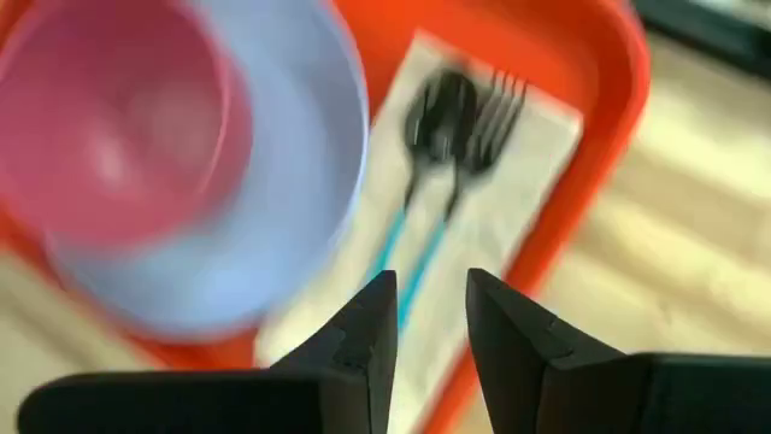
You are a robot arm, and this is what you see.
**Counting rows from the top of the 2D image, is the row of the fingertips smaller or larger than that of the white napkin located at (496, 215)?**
larger

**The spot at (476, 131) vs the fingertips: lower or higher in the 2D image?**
higher

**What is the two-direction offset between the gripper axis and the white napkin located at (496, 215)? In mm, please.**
57 mm to the right / 28 mm down

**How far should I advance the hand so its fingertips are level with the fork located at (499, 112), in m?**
approximately 0.156 m

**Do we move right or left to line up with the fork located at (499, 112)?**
right

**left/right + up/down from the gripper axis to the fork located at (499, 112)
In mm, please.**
58 mm to the right / 32 mm up

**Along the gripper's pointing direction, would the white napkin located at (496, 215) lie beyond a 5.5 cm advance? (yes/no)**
yes

